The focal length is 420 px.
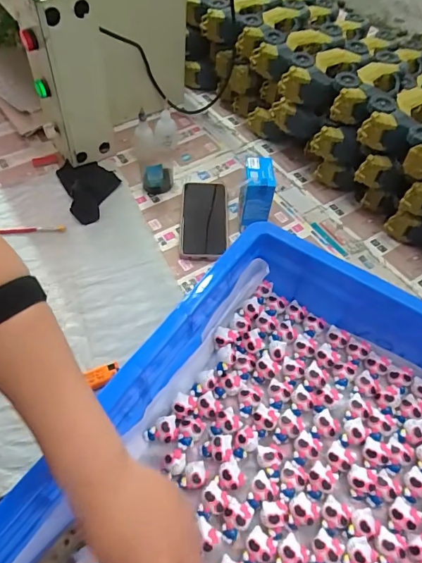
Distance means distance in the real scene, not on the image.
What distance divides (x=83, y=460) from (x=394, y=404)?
1.114ft

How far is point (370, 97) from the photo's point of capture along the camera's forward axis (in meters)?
0.610

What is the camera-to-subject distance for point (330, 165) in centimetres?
71.0

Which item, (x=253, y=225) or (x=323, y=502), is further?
(x=253, y=225)

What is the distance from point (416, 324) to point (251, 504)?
25.3 cm

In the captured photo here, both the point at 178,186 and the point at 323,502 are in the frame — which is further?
the point at 178,186

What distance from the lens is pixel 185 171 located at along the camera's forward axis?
756 millimetres

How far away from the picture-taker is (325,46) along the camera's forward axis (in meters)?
0.708

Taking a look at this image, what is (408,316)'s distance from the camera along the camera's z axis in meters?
0.459

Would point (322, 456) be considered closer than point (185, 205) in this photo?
Yes

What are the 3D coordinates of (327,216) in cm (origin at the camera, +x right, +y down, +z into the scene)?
(19.9, -11.2, 71.7)

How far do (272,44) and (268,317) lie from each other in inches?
19.56

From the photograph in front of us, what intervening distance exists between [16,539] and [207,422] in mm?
199

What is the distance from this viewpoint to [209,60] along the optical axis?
33.07 inches

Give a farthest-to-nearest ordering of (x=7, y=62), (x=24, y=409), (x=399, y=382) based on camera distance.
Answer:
(x=7, y=62) > (x=399, y=382) > (x=24, y=409)

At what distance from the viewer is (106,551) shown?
29.4cm

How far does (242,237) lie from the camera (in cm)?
48.2

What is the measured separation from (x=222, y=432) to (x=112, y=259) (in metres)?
0.315

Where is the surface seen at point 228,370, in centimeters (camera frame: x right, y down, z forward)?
(2.0, 10.1, 48.6)

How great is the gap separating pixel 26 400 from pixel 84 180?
1.639 ft

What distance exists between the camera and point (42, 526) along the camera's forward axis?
35.6 cm

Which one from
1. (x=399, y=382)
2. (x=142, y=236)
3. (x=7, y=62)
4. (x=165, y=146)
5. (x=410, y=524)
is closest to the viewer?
(x=410, y=524)

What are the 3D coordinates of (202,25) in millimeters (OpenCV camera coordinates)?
(-16, -490, 782)
